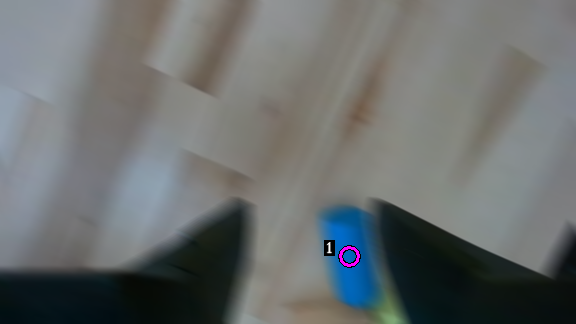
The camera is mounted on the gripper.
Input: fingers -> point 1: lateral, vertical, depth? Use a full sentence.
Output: Relative to the gripper's fingertips, point 1 is positioned 3.2 centimeters right, 7.6 centimeters down and 7.5 centimeters forward.
